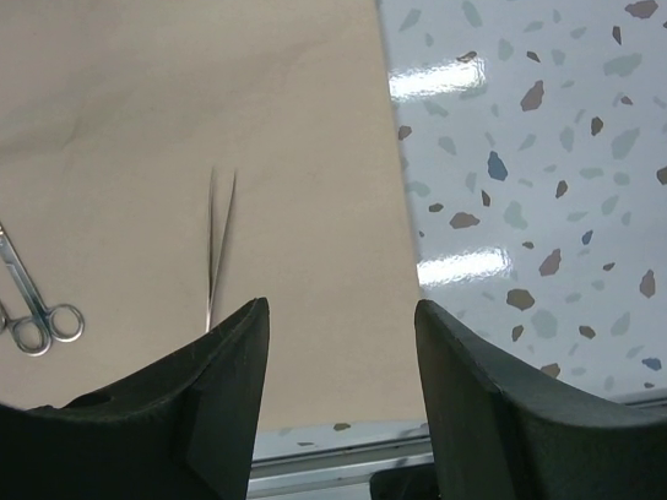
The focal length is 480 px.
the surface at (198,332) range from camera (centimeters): 36.9
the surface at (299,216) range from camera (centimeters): 35.0
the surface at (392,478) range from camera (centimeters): 38.3
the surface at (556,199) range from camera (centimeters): 34.0
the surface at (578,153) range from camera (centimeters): 33.4
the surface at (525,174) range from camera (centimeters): 33.8
